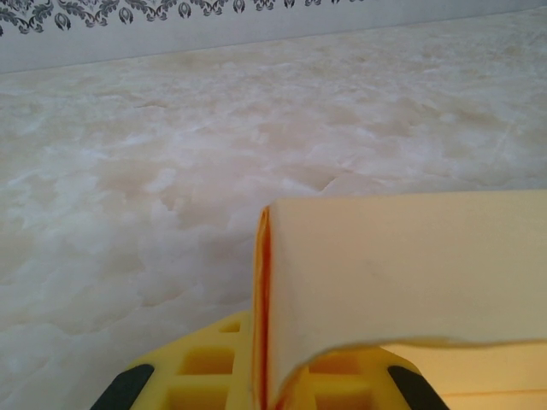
Relative to the camera, point (x=410, y=186) sits at a depth of 22.2 cm.
In this photo, of point (x=199, y=175) and point (x=174, y=314), the more distant one is point (x=199, y=175).
Between point (x=419, y=178) and point (x=148, y=328), the one lying at greater depth is point (x=419, y=178).
For point (x=41, y=132) versus point (x=109, y=356), closer to the camera is point (x=109, y=356).
As the crow flies, point (x=41, y=132) to point (x=109, y=356) is 20.6 cm.
